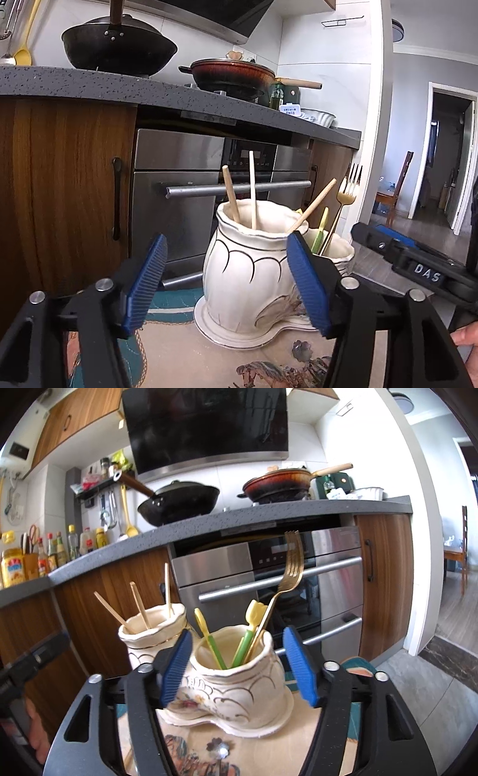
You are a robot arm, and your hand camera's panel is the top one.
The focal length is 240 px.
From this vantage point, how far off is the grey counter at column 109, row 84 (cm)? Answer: 29.8 centimetres
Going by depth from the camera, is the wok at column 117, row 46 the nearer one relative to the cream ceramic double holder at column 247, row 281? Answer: no
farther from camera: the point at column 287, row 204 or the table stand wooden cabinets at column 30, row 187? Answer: the point at column 287, row 204
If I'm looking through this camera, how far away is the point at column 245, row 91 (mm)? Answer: 797 millimetres
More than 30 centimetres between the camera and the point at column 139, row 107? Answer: yes
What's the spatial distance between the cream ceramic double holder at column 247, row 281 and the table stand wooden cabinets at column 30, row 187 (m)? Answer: 0.350 metres
